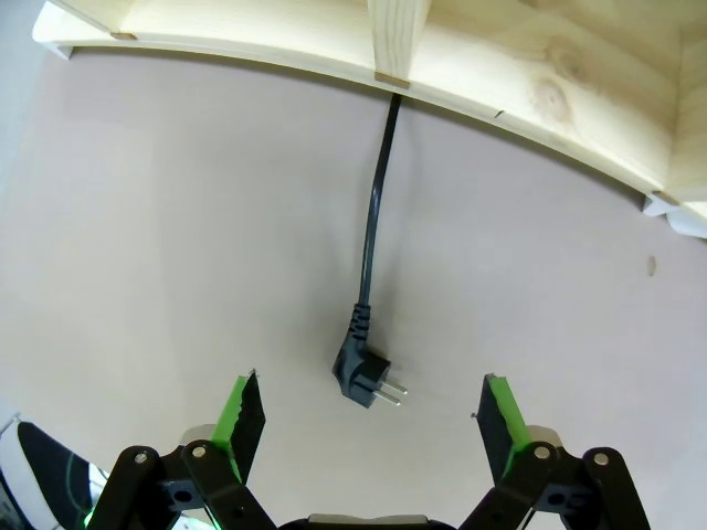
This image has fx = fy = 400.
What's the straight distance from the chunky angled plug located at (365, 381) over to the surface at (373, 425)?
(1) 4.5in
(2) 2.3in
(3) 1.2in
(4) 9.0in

(2)

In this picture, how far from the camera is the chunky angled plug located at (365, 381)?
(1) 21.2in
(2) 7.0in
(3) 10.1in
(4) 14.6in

(3)

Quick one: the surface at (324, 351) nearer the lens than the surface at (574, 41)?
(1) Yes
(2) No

(2)

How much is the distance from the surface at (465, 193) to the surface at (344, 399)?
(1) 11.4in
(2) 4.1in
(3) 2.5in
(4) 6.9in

(4)

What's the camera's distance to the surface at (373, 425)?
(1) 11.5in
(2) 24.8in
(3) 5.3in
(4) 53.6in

(1)

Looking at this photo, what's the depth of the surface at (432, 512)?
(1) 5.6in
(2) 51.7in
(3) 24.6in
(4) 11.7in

(4)

